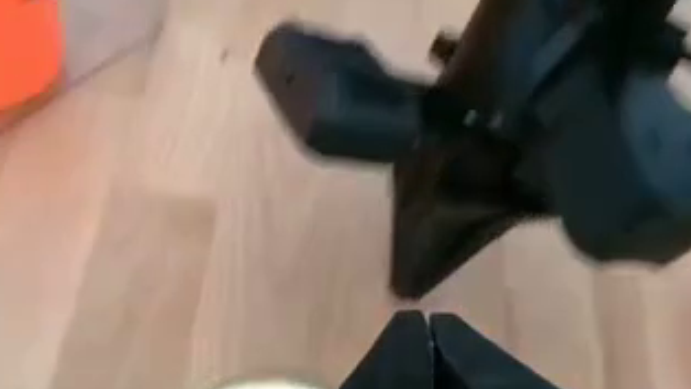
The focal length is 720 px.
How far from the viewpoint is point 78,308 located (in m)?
0.265

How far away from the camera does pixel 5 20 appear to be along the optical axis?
0.926ft

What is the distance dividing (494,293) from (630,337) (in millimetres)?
66

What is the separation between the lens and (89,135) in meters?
0.306

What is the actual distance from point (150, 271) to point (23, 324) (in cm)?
4.9

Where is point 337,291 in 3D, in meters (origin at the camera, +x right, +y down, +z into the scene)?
(-0.003, 0.040, 0.293)

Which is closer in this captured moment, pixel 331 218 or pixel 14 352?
pixel 14 352

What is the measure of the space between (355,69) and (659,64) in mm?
87

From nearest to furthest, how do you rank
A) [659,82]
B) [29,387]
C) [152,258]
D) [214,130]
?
[659,82] < [29,387] < [152,258] < [214,130]

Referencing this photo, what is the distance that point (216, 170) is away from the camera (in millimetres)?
311

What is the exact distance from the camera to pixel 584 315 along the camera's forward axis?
0.314m

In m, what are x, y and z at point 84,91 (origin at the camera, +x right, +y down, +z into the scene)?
(-0.115, -0.045, 0.317)

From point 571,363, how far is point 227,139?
179mm

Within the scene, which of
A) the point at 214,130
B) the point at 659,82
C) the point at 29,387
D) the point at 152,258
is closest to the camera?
the point at 659,82

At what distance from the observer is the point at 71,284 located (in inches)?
10.60

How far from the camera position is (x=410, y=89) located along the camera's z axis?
0.646 feet

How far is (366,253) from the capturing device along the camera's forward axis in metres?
0.305

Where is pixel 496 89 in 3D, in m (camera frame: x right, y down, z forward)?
(0.042, -0.029, 0.199)

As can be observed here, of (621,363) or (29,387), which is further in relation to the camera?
(621,363)

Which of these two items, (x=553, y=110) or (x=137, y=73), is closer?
(x=553, y=110)

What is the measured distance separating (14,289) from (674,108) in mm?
231

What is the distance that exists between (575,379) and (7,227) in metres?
0.237

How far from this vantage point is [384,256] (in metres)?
0.307
